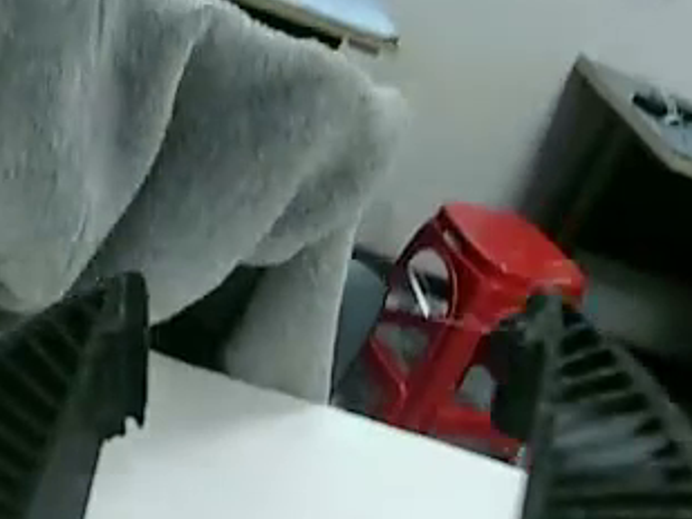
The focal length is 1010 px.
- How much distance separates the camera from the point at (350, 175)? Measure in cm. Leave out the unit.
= 49.5
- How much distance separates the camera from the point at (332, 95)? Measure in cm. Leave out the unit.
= 46.9
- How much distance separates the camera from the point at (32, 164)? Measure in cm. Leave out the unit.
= 45.2
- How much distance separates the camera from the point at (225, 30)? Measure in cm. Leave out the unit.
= 45.2
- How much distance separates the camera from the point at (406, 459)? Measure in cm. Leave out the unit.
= 63.9
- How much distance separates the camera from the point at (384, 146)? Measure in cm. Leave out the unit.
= 48.9
